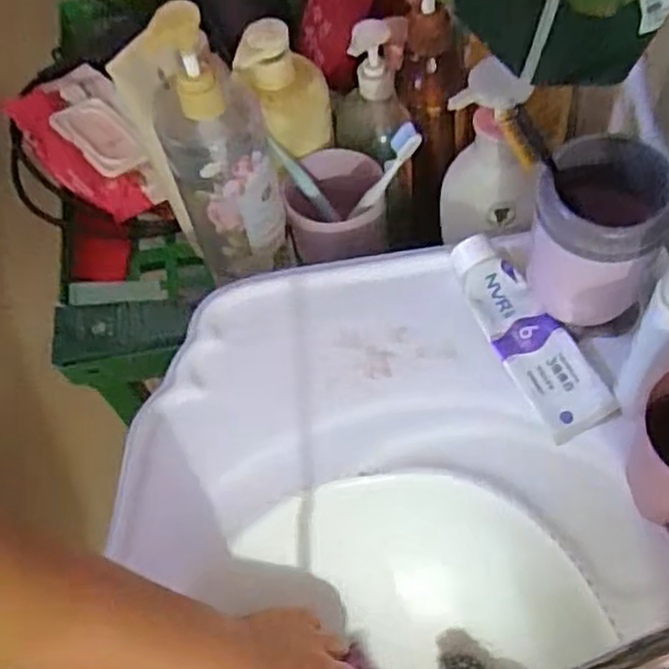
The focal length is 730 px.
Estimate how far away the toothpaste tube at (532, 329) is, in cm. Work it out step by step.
Endpoints: (459, 243), (591, 428)
Actual size ≈ 16.6 cm
Size in the image = sqrt((591 - 459)^2 + (428 - 243)^2) = 227 px
Distance = focal length * actual size / size in the image = 730 * 16.6 / 227 = 53.4 cm
